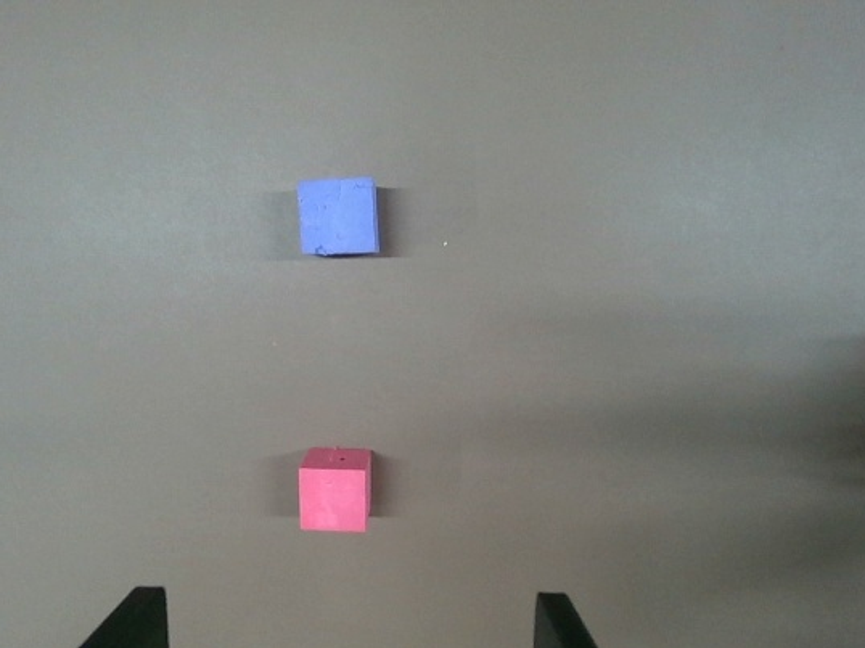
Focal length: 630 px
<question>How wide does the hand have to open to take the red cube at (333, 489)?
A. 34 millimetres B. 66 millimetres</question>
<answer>B</answer>
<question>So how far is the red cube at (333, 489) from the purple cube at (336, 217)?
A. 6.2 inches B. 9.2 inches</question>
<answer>B</answer>
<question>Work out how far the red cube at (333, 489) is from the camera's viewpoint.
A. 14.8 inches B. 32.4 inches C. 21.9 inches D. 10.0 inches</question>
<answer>C</answer>
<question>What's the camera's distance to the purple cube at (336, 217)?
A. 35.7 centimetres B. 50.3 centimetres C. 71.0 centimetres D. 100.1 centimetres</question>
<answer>B</answer>
